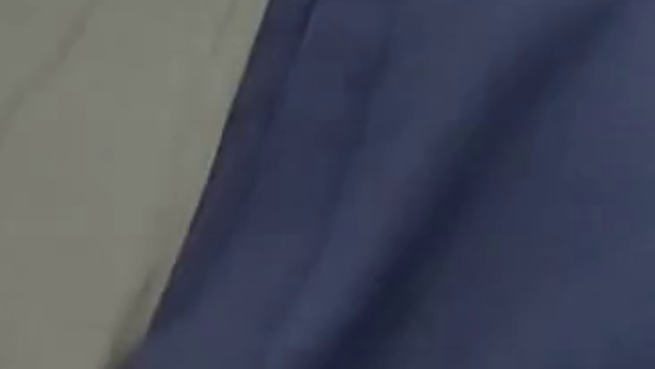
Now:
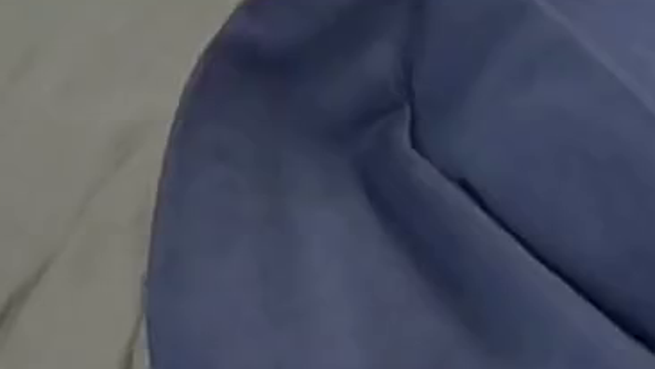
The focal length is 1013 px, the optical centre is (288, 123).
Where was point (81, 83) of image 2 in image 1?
out of view
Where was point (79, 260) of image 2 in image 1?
out of view
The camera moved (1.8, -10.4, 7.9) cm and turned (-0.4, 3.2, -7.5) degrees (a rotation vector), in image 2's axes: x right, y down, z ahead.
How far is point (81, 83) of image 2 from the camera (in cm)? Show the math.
Match in image 1: out of view, so can't triangulate
Depth by eye ≈ 23.1 cm
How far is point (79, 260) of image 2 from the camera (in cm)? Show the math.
Match in image 1: out of view, so can't triangulate
Depth by eye ≈ 20.5 cm
